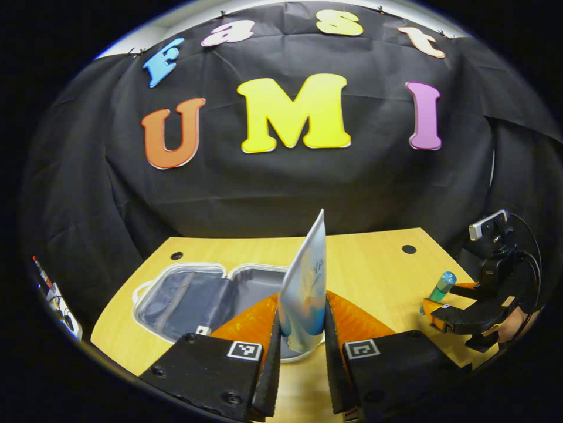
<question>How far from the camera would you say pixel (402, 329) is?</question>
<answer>About 9.8 inches.</answer>
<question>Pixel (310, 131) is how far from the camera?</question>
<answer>About 19.9 inches.</answer>
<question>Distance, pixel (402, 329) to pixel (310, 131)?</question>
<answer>About 24.9 inches.</answer>
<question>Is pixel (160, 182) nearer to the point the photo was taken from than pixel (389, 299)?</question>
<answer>No.</answer>
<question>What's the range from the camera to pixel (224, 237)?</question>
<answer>About 26.7 inches.</answer>
